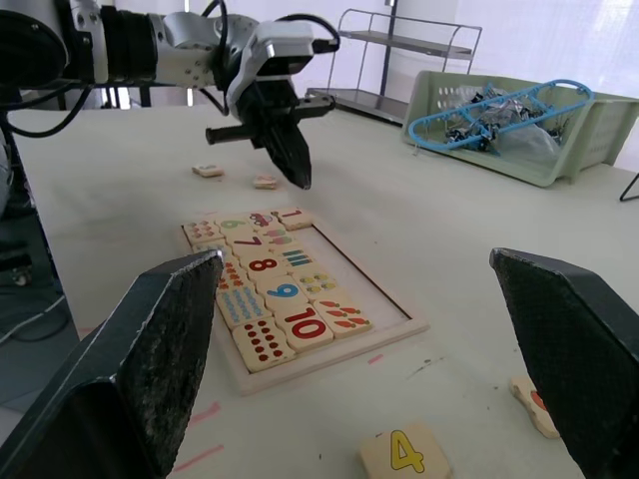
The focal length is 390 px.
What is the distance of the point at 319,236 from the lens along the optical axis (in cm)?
35.7

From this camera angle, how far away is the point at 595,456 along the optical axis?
66 millimetres

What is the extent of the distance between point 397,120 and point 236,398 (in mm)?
665

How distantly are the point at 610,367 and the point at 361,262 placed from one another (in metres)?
0.260

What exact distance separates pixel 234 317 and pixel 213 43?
0.864 ft

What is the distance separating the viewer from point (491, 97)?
0.680 meters

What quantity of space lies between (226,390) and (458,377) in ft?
0.429

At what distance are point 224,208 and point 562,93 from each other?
25.45 inches

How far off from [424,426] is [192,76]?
364mm

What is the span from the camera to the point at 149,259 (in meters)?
0.306

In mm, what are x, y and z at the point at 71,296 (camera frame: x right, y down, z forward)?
(-166, 40, 262)

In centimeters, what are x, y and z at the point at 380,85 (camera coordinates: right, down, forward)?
(17.9, -43.0, 109.9)

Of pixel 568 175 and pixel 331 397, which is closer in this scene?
pixel 331 397

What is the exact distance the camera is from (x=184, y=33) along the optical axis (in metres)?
0.351

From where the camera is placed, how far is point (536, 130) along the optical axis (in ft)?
1.933

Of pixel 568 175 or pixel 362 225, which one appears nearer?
pixel 362 225

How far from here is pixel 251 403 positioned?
7.87 inches

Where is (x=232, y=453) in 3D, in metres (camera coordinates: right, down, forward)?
(-0.039, 0.098, 0.176)

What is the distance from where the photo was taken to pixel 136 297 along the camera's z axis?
0.069 m

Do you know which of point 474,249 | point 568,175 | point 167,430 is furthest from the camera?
point 568,175

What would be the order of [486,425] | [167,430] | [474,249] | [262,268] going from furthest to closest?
[474,249] > [262,268] > [486,425] > [167,430]

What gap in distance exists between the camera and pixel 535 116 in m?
0.640

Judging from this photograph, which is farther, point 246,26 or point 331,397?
point 246,26
